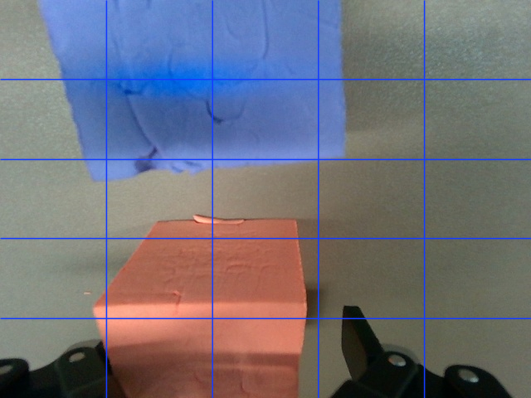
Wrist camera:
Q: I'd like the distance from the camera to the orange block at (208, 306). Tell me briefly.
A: Approximately 9.5 centimeters.
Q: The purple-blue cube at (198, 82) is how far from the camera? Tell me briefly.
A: It's 6.9 centimeters away.
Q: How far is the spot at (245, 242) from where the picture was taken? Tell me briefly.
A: I'd say 12.7 centimeters.
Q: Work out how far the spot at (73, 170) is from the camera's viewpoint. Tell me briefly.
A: Looks like 13.6 centimeters.
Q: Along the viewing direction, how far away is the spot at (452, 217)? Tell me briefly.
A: That's 14.6 centimeters.
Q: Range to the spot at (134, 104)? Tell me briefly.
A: I'd estimate 7.0 centimeters.
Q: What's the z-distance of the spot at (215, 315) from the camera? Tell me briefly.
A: Approximately 9.6 centimeters.
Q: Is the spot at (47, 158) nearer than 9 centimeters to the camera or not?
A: No
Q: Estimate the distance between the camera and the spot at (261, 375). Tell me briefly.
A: I'd say 10.6 centimeters.
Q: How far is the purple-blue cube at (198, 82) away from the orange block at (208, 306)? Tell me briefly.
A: Best guess: 6.2 centimeters.
